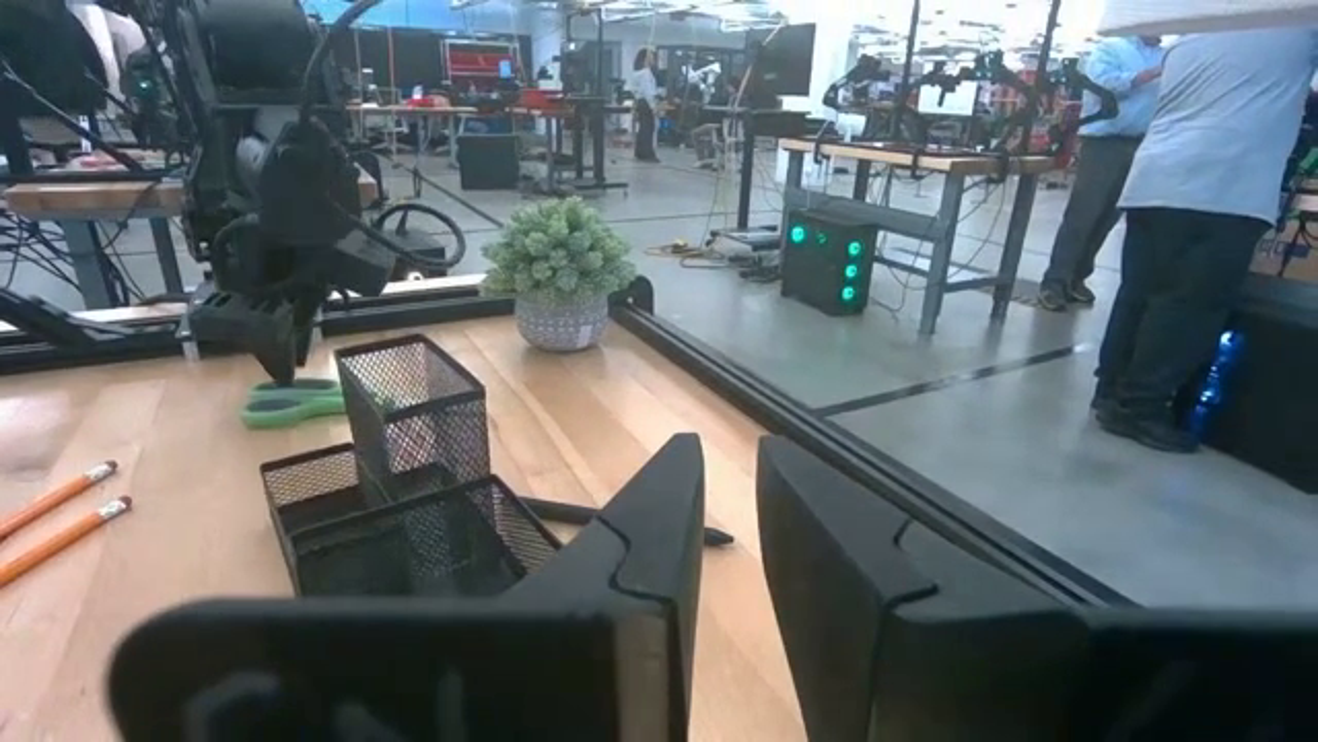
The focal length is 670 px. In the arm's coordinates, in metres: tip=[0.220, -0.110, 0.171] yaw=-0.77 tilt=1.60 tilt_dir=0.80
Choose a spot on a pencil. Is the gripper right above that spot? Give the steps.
Pencil: at (11, 569)
Where the gripper would land: below the picture
Offset right in the picture ≈ -0.352 m
Offset up in the picture ≈ 0.199 m
Picture right, in the arm's axes = (cos(yaw), sin(yaw)) = (cos(-0.77), sin(-0.77)) = (0.718, -0.696)
Picture up, in the arm's axes = (-sin(yaw), cos(yaw)) = (0.696, 0.718)
Move = offset right × picture right + offset up × picture up = -0.352 × (0.718, -0.696) + 0.199 × (0.696, 0.718) = (-0.114, 0.388) m
Target = tip + move = (0.220, -0.110) + (-0.114, 0.388) = (0.106, 0.278) m
Distance to move = √((-0.114)² + 0.388²) = 0.404 m
Lined up (within 0.02 m)? 0.404 ≥ 0.02, so no
